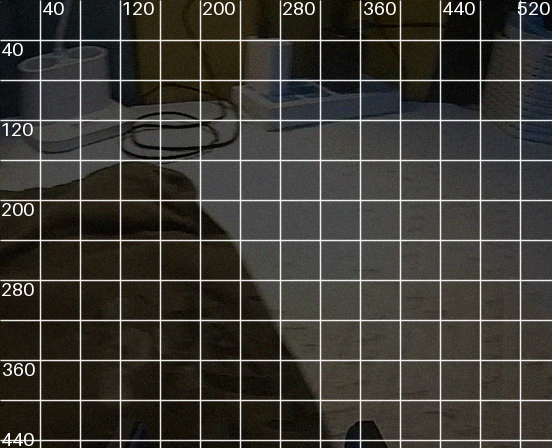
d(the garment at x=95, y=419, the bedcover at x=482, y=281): 26 cm
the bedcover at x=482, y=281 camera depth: 31 cm
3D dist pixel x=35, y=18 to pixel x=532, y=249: 50 cm
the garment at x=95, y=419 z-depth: 16 cm
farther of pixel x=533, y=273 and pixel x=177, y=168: pixel x=177, y=168
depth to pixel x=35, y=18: 40 cm
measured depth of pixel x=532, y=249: 35 cm
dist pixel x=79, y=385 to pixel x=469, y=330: 22 cm
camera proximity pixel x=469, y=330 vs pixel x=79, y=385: pixel x=79, y=385
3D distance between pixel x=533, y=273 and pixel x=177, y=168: 30 cm
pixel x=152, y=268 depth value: 25 cm
